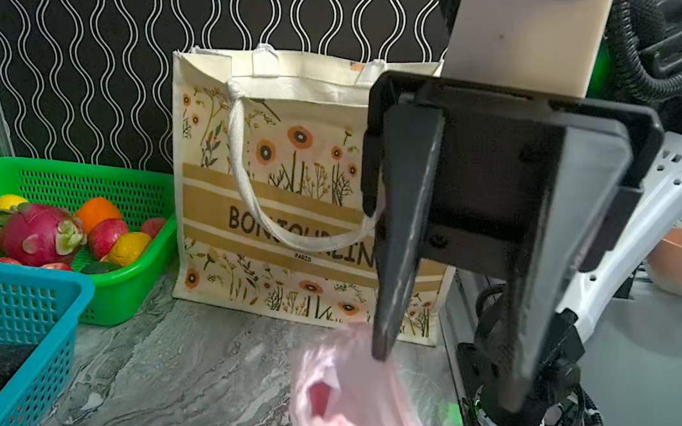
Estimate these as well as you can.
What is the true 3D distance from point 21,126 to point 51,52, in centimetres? 14.3 centimetres.
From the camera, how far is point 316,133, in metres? 0.453 metres.
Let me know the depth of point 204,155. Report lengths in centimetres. 52.0 centimetres.
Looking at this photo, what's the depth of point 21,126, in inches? 26.9 inches.
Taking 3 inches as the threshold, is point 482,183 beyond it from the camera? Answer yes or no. Yes.
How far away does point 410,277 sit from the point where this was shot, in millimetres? 125 millimetres.
